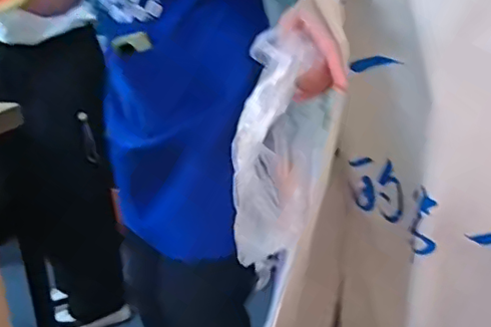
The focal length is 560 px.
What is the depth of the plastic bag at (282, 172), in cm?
64.0
